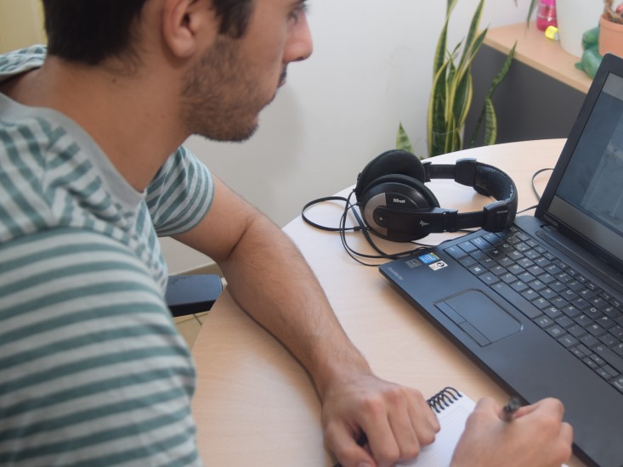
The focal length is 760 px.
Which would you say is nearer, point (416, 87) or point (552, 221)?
point (552, 221)

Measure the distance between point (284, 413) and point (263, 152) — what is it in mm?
1436

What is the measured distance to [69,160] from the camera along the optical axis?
70 centimetres

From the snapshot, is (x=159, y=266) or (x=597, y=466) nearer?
(x=597, y=466)

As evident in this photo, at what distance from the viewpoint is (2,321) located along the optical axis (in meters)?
0.61

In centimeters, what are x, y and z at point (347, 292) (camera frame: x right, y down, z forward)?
(5, 8, 104)

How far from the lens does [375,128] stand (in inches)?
92.6

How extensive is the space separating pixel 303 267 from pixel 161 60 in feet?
1.30

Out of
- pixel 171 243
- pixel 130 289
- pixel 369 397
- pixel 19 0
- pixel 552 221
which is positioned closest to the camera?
pixel 130 289

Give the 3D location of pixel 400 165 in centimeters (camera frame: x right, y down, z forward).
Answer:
(14, -11, 117)

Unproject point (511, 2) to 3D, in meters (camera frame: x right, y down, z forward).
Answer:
(0.61, -0.70, 2.28)

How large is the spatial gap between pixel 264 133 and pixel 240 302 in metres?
1.20

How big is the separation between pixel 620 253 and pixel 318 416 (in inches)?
18.4

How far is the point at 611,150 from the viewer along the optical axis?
100 centimetres

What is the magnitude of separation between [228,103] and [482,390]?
43 centimetres

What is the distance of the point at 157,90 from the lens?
2.53 feet

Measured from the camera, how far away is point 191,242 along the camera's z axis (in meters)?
1.12

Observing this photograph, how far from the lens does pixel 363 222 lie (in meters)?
1.18

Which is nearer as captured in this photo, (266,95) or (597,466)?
(597,466)

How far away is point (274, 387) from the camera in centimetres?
89

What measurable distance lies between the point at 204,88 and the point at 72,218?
0.22 meters

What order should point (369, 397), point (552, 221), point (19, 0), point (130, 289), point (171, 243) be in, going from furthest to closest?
point (171, 243)
point (19, 0)
point (552, 221)
point (369, 397)
point (130, 289)

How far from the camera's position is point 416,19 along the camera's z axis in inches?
86.7
